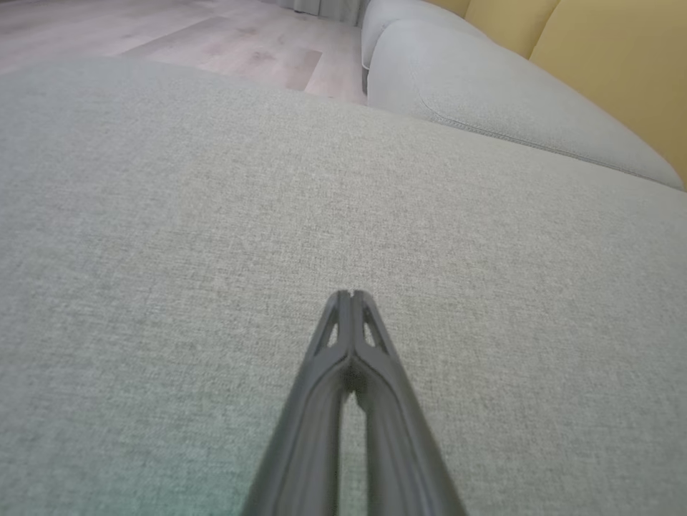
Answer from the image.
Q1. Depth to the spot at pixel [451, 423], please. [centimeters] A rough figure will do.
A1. Looks like 12 centimeters.

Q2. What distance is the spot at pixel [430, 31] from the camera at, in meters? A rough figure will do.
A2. It's 1.12 meters away.

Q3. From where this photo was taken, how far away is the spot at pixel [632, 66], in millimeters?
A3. Around 881 millimeters.

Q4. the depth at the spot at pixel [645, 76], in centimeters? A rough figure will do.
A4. Approximately 83 centimeters.

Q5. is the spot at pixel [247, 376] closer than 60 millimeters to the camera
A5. no

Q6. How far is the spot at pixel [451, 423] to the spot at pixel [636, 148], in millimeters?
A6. It comes to 770 millimeters.

